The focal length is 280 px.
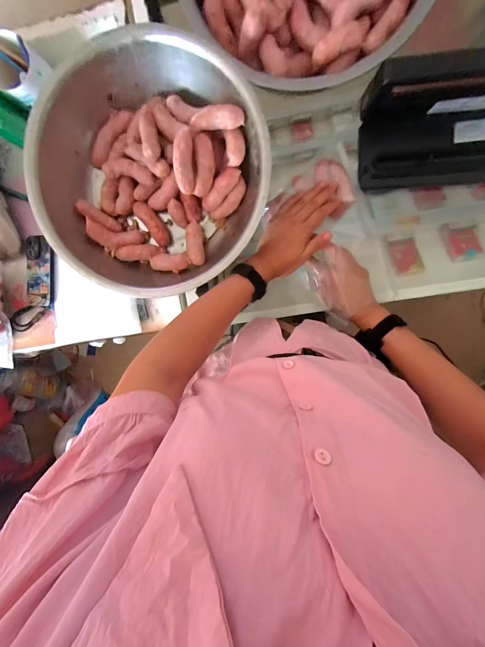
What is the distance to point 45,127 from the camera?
1.431 feet

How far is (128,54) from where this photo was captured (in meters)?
0.42

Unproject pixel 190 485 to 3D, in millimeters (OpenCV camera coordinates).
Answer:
(-31, 97, 167)

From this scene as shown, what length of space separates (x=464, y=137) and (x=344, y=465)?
0.56m

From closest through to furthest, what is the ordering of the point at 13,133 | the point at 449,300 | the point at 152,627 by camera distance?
the point at 152,627 → the point at 13,133 → the point at 449,300

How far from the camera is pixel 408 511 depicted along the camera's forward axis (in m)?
0.17

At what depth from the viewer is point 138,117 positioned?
46.1cm

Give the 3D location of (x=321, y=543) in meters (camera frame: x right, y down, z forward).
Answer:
(0.042, 0.117, 0.149)

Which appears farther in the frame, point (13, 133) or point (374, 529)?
point (13, 133)

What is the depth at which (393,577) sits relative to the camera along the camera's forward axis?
0.14 m

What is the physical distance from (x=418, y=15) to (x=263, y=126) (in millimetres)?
231

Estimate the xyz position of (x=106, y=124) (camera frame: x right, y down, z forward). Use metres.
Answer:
(-0.239, -0.350, 0.491)

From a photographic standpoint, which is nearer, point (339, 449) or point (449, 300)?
point (339, 449)

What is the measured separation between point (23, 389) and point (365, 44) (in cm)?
166.9

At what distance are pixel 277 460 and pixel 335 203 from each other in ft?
1.41

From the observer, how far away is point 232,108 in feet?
1.37

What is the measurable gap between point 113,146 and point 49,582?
1.903 ft

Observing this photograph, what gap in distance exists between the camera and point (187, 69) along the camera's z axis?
429 mm

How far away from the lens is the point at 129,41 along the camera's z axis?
0.41m

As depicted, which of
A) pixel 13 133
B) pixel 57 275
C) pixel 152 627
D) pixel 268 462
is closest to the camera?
pixel 152 627

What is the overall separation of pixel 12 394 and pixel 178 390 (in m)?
1.35

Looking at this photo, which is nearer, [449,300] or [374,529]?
[374,529]

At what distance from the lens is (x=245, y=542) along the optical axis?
15.0 centimetres
